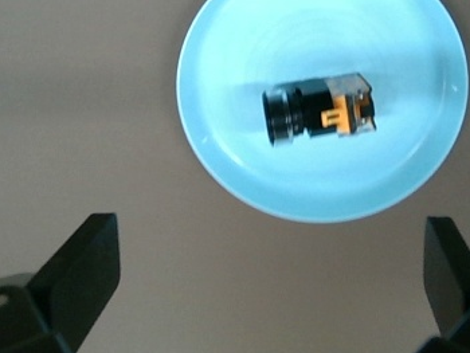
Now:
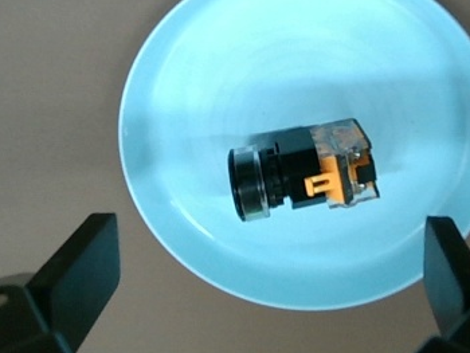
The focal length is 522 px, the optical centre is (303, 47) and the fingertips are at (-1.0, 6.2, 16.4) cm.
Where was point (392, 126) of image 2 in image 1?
[386, 79]
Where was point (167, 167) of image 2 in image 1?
[209, 107]
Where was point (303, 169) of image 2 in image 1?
[321, 106]
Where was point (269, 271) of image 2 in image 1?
[287, 191]
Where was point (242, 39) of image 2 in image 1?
[274, 8]
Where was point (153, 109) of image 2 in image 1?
[201, 62]
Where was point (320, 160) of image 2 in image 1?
[333, 99]
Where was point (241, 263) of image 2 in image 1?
[265, 184]
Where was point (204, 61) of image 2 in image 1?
[243, 25]
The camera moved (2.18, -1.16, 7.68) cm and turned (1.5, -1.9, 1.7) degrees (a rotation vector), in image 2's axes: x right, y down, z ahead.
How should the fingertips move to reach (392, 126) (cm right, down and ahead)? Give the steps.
Same point in image 1: (386, 79)
Lens distortion: small
Corrected for the turn = (386, 79) rotated by (-1.5, 1.9, -1.7) degrees = (405, 90)
Shift in y = 90 - 126 = -36 px
Pixels from centre = 90 - 47 = 43 px
Depth = (focal length * move down - pixels from centre * move ahead) / shift = (522 * (-1.16) - 43 * 7.68) / (-36) = (-605.52 - 330.24) / (-36) = -935.76 / (-36) = 26.0 cm
Right of the camera = (x - centre x) * depth / focal length = (392 - 303) * 26.0 / 522 = 4.4 cm
Down from the camera = (y - centre y) * depth / focal length = (126 - 47) * 26.0 / 522 = 3.9 cm
From the fingertips = (right, down, depth) - fingertips = (4.4, 3.9, 26.0) - (-1.0, 6.2, 16.4) = (5.4, -2.3, 9.6) cm
Would the fingertips close on that exact spot? no
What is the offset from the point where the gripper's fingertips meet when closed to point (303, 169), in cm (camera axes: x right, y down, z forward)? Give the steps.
Same point in image 1: (321, 106)
Lens distortion: small
Corrected for the turn = (321, 106) rotated by (-1.5, 1.9, -1.7) degrees = (340, 119)
Shift in y = 119 - 169 = -50 px
Pixels from centre = 119 - 47 = 72 px
Depth = (focal length * move down - pixels from centre * move ahead) / shift = (522 * (-1.16) - 72 * 7.68) / (-50) = (-605.52 - 552.96) / (-50) = -1158.48 / (-50) = 23.2 cm
Right of the camera = (x - centre x) * depth / focal length = (303 - 303) * 23.2 / 522 = 0.0 cm
Down from the camera = (y - centre y) * depth / focal length = (169 - 47) * 23.2 / 522 = 5.4 cm
From the fingertips = (right, down, depth) - fingertips = (0.0, 5.4, 23.2) - (-1.0, 6.2, 16.4) = (1.0, -0.8, 6.8) cm
Would the fingertips close on that exact spot? no
